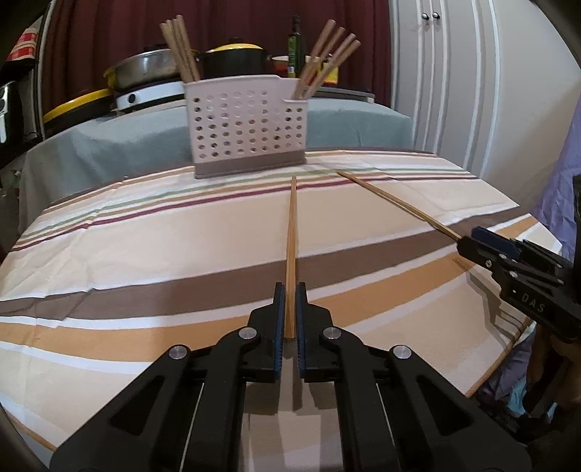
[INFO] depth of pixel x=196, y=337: 4.4 inches
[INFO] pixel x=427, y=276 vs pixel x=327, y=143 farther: pixel x=327, y=143
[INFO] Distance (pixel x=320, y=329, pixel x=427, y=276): 4.6 inches
